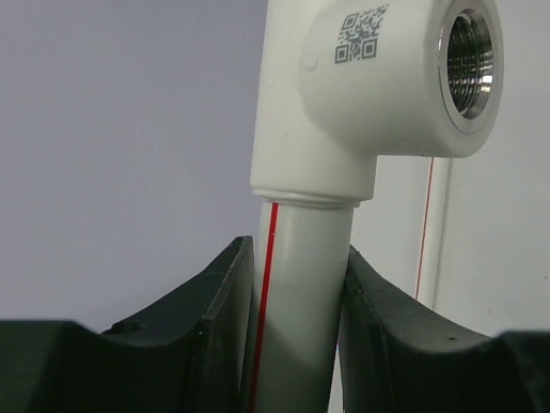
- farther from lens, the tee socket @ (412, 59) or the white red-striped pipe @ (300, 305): the white red-striped pipe
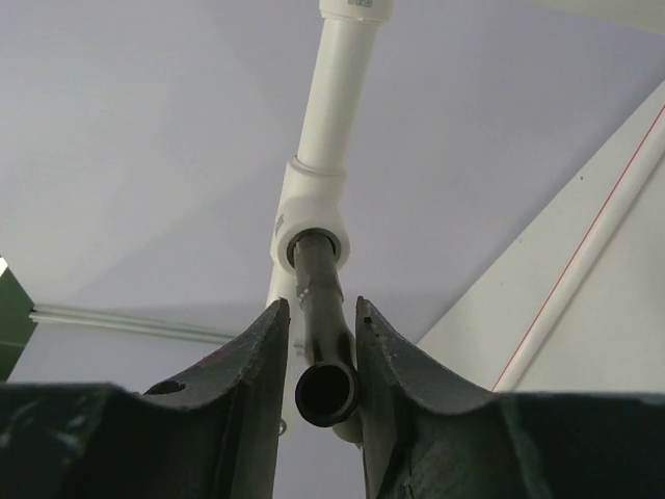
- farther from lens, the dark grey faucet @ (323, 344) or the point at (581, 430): the dark grey faucet @ (323, 344)
